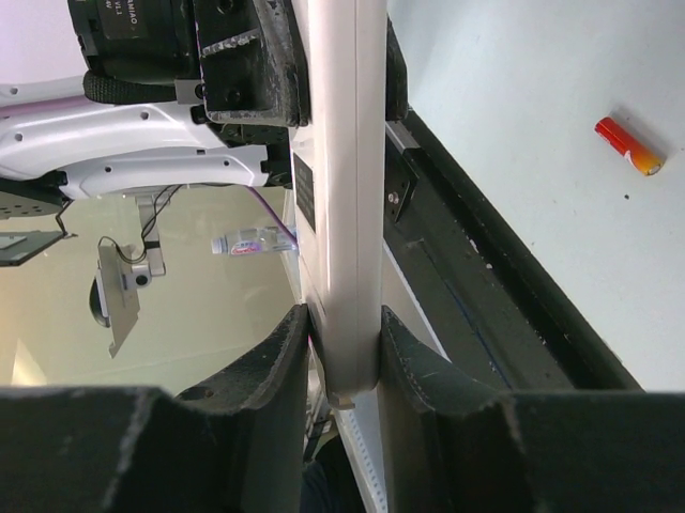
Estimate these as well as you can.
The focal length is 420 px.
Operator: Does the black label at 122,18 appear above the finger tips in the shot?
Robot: yes
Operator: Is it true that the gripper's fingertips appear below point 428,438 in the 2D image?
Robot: no
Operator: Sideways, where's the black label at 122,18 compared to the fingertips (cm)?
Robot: 10.7 left
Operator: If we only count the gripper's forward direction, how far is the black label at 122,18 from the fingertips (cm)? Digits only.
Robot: 13.6
